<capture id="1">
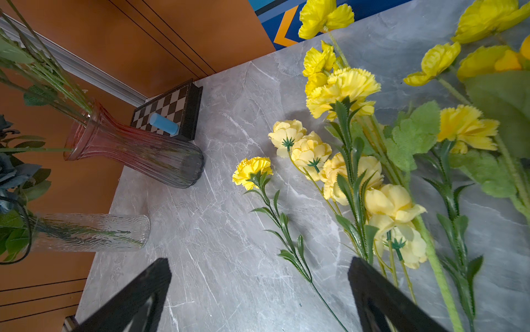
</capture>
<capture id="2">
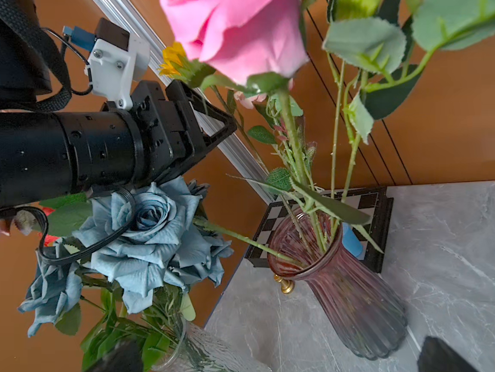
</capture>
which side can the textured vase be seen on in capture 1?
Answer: Left.
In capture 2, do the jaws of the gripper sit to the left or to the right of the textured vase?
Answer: Left.
